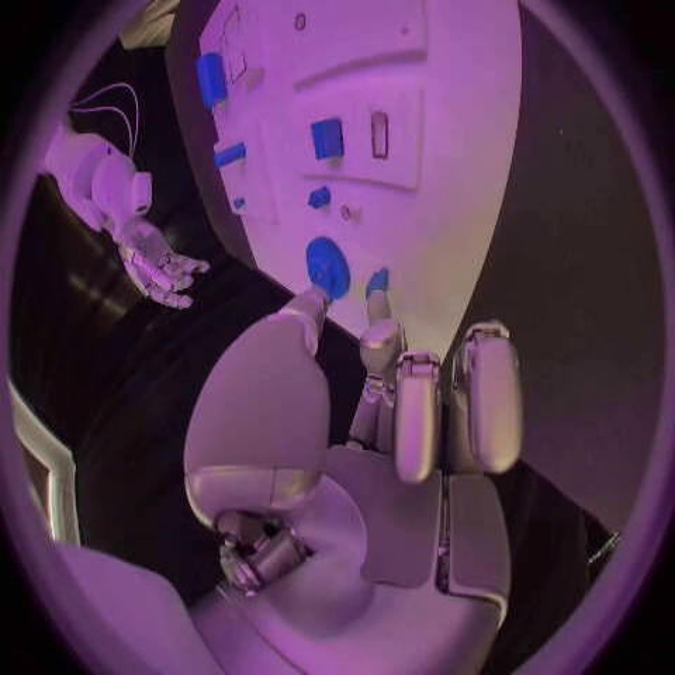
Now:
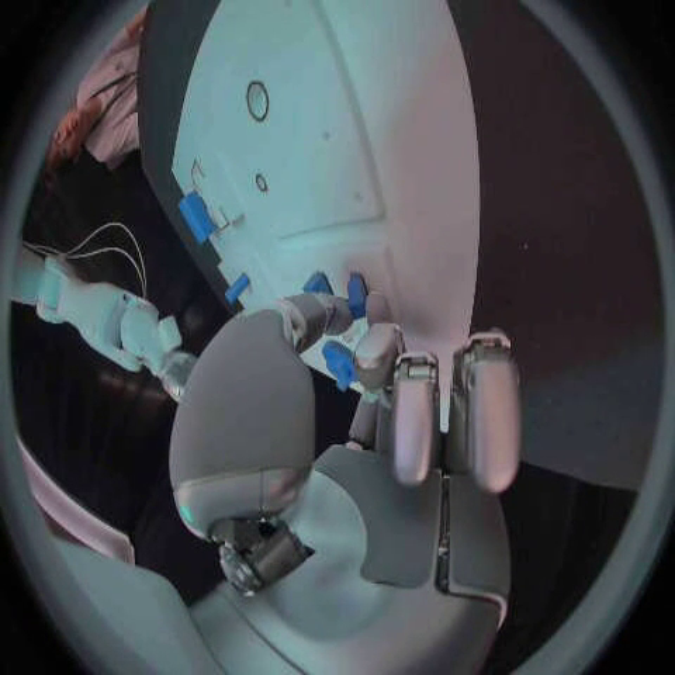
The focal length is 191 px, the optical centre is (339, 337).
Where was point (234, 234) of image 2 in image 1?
[245, 96]
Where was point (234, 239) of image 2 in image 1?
[243, 103]
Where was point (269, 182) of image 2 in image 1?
[310, 19]
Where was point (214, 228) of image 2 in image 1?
[225, 89]
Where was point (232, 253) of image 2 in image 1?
[236, 121]
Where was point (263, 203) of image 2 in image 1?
[294, 42]
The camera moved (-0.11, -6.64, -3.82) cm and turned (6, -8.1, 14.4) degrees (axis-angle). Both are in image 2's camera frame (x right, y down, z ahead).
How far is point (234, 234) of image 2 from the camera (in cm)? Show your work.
Same point in image 1: (245, 96)
Lens distortion: too large to triangulate
Depth by eye ~ 21.0 cm
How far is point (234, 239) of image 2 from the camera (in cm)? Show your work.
Same point in image 1: (243, 103)
Lens distortion: too large to triangulate
Depth by eye ~ 21.9 cm
